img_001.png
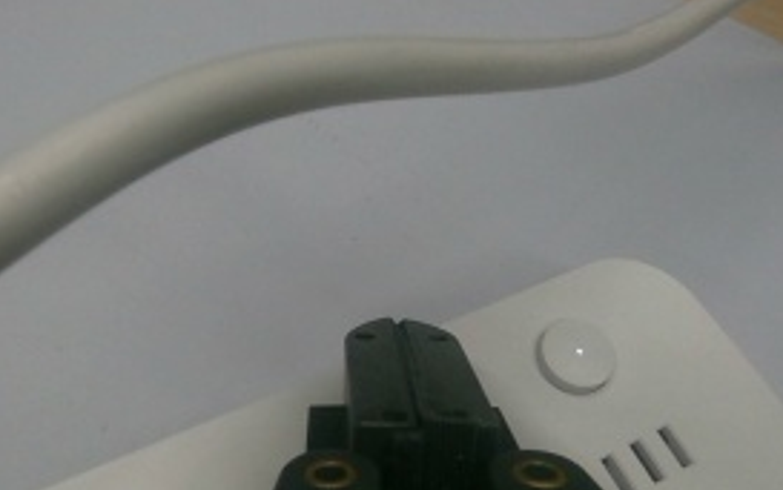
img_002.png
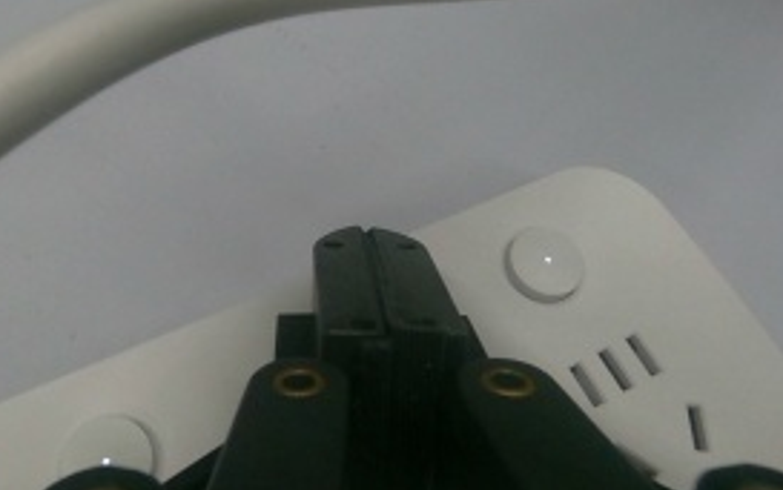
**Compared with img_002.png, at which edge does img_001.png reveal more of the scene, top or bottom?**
top

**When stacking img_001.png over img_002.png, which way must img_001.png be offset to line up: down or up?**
up

